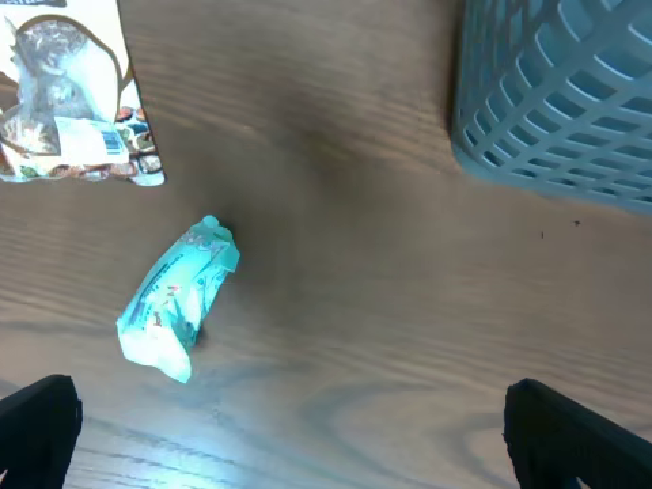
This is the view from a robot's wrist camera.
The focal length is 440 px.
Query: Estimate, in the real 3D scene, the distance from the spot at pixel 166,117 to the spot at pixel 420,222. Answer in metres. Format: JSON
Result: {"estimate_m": 0.241}
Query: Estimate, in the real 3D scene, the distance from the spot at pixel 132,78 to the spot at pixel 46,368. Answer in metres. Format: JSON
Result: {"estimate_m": 0.249}
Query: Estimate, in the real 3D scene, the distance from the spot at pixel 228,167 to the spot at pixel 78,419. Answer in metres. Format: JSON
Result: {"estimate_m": 0.303}
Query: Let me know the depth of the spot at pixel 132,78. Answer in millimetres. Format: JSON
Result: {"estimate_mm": 373}
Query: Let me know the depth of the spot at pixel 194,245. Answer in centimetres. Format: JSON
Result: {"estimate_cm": 30.7}
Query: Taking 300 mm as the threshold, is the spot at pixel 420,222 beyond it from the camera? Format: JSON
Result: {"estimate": true}
